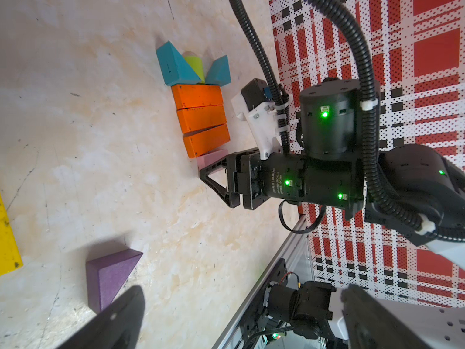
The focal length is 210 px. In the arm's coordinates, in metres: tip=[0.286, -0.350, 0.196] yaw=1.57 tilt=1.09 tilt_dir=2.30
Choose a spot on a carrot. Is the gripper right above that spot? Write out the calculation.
Carrot: at (201, 111)
Spot straight below the gripper: (90, 256)
Offset right in the picture ≈ 0.110 m
Offset up in the picture ≈ 0.177 m
Picture right, in the arm's axes = (cos(yaw), sin(yaw)) = (cos(1.57), sin(1.57)) = (0.001, 1.000)
Picture up, in the arm's axes = (-sin(yaw), cos(yaw)) = (-1.000, 0.001)
Move = offset right * picture right + offset up * picture up = 0.110 * (0.001, 1.000) + 0.177 * (-1.000, 0.001) = (-0.177, 0.110) m
New position = tip + move = (0.286, -0.350) + (-0.177, 0.110) = (0.109, -0.240) m
Length of the move = sqrt((-0.177)^2 + 0.110^2) = 0.208 m
Lined up (within 0.02 m)? 0.208 >= 0.02, so no
